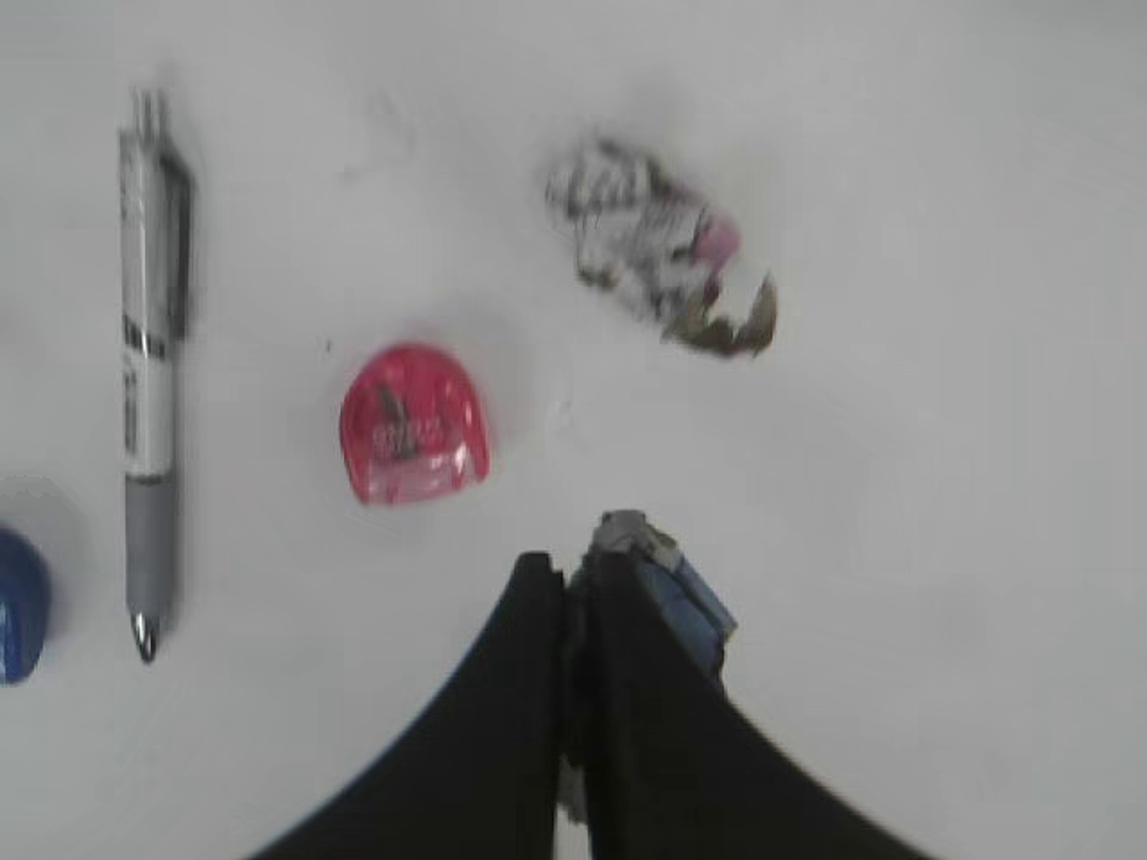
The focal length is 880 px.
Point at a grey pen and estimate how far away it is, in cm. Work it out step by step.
Pixel: (153, 171)
Endpoints: (154, 92), (163, 624)
Span in pixels = √((163 − 154)² + (624 − 92)²) = 532 px
True span ≈ 14.3 cm
Distance = focal length × true span / span in pixels = 880 × 14.3 / 532 = 23.7 cm
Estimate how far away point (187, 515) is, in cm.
25.0
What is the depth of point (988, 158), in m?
0.241
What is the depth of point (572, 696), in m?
0.111
